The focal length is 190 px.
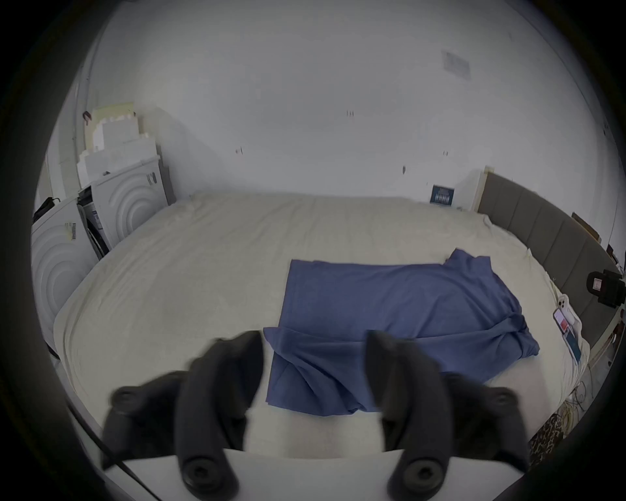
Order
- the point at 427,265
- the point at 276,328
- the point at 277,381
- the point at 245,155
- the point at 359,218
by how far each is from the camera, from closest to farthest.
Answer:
the point at 277,381 → the point at 276,328 → the point at 427,265 → the point at 359,218 → the point at 245,155

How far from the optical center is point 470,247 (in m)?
0.55

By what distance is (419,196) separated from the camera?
101.3 cm

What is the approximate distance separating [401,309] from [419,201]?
3.102 ft

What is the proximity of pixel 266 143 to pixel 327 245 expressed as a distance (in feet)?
2.55

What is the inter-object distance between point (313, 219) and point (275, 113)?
68.4 centimetres

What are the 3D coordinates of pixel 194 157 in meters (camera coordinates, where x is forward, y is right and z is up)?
(0.972, -0.802, 0.629)

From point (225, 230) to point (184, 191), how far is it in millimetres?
880

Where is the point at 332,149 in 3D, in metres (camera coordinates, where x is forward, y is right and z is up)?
(0.924, 0.104, 0.566)

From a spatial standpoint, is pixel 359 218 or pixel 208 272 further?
pixel 359 218

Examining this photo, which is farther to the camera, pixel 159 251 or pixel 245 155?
pixel 245 155

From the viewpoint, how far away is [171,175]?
1.04m

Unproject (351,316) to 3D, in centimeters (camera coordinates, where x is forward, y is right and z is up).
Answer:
(34.3, 7.5, -12.8)

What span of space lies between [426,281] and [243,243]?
54.2 cm

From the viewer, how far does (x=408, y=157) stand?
89.5 centimetres

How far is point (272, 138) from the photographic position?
907 mm

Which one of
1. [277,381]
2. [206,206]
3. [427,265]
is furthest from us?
[206,206]

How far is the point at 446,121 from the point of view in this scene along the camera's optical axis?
722 mm

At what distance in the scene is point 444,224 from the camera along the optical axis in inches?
27.82

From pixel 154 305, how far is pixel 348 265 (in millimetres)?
505

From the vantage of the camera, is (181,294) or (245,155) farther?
(245,155)

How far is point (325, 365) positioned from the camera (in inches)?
10.24

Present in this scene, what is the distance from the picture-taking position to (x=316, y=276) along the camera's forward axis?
0.43 m
